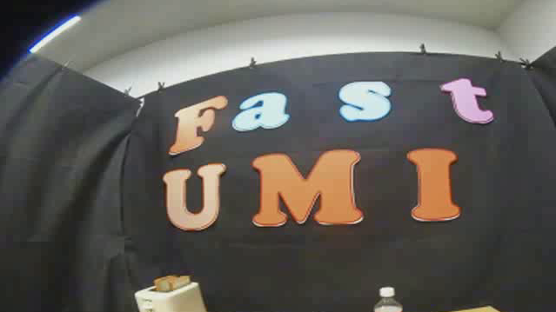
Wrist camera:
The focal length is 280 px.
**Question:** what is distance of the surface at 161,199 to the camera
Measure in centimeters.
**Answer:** 101.2

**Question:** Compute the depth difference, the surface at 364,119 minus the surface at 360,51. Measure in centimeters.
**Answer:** -16.4

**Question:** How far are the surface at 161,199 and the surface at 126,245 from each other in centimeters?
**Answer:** 25.8

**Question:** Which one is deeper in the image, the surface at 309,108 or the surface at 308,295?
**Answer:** surface at 309,108

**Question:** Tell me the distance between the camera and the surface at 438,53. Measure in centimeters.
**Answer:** 86.5

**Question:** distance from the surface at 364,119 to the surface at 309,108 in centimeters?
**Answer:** 18.2

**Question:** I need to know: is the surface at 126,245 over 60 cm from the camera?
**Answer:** Yes.

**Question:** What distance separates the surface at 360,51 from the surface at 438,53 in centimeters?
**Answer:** 28.8

